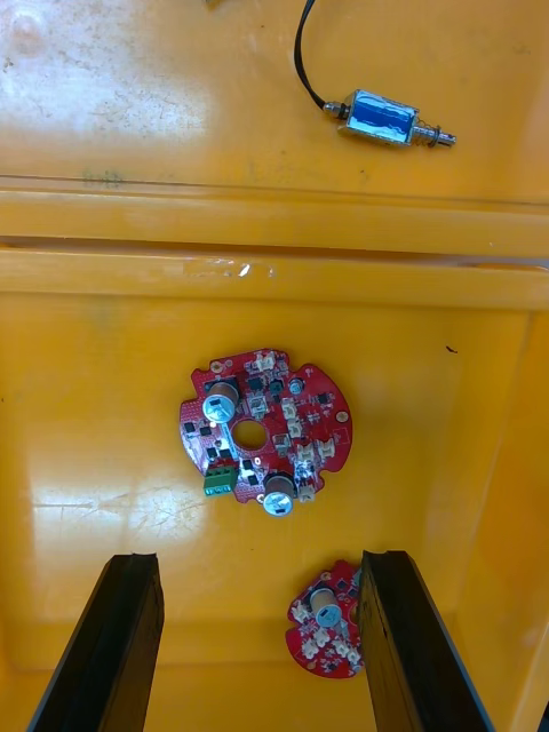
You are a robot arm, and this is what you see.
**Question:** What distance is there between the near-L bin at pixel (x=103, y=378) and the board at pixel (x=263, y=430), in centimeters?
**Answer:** 8.8 centimeters

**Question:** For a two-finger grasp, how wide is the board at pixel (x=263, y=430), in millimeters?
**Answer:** It measures about 91 millimeters.

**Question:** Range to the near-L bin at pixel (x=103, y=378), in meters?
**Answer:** Roughly 0.232 meters.

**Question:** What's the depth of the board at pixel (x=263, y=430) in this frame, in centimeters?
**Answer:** Somewhere near 24.4 centimeters.

